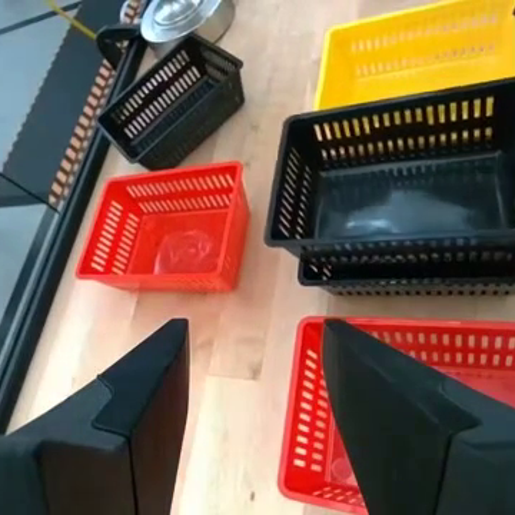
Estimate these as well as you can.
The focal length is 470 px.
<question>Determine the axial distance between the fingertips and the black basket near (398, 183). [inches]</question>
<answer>The black basket near (398, 183): 10.6 in.</answer>
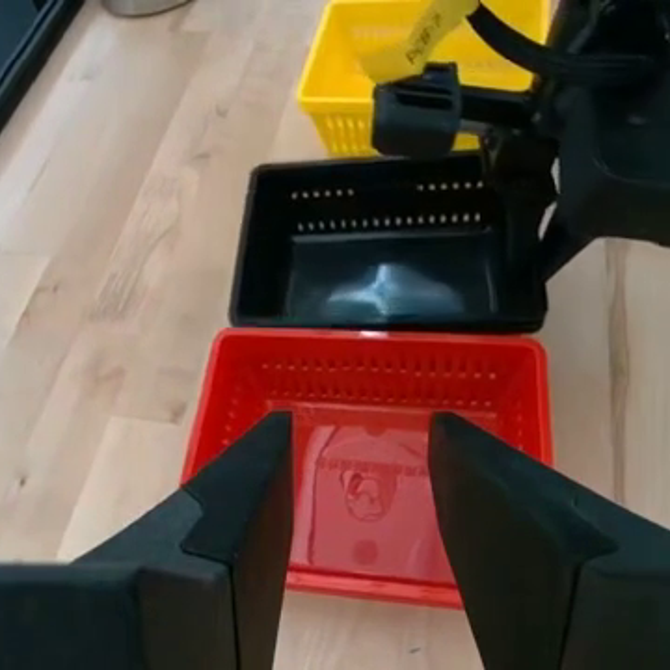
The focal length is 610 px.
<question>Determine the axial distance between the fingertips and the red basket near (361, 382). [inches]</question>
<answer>The red basket near (361, 382): 7.4 in.</answer>
